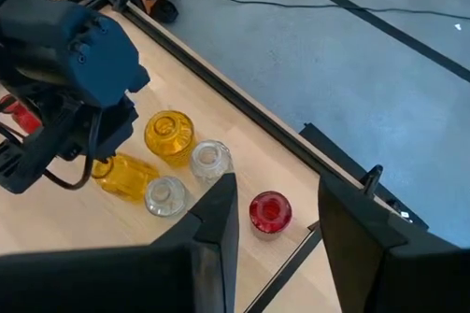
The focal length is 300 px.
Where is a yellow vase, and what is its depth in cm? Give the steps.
Location: (123, 176)
Edges: (114, 195), (132, 157)
Apparent size = sqrt((132 - 114)^2 + (195 - 157)^2) = 42 px
Actual size ≈ 6.0 cm
Distance = focal length * actual size / apparent size = 300 * 6.0 / 42 = 42.9 cm
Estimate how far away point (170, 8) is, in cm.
174.2
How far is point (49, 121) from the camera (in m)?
0.271
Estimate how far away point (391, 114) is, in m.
1.524
